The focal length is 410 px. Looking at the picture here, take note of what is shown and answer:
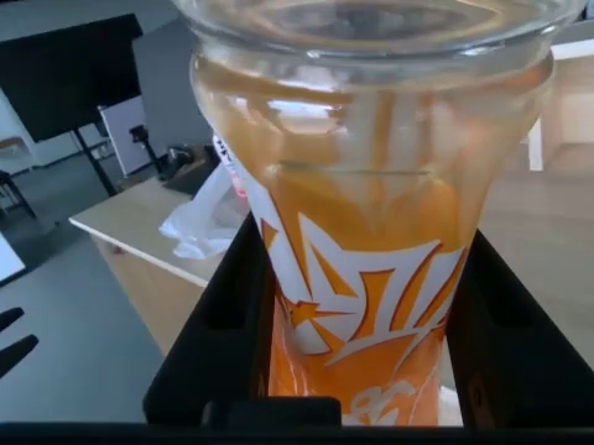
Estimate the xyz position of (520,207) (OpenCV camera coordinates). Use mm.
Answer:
(289, -20, 502)

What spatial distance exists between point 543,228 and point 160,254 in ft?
2.035

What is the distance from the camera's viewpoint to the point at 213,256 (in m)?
0.647

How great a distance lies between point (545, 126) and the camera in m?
0.537

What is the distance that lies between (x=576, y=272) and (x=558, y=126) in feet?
0.996

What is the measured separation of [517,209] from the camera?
49.9cm

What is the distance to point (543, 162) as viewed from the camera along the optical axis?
548mm

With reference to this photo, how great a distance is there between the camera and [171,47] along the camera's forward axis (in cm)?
102.5

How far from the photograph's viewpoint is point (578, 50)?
458 mm

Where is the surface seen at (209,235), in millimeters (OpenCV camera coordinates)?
(-139, 22, 674)

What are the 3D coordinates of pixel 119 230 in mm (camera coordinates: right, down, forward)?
(-407, 19, 972)

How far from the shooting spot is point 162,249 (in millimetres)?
778

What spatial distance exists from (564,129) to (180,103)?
0.888 meters

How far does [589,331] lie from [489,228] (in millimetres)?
190

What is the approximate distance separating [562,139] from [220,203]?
1.913ft

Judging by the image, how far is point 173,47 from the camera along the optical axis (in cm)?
101.9

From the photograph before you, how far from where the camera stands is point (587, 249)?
1.303ft
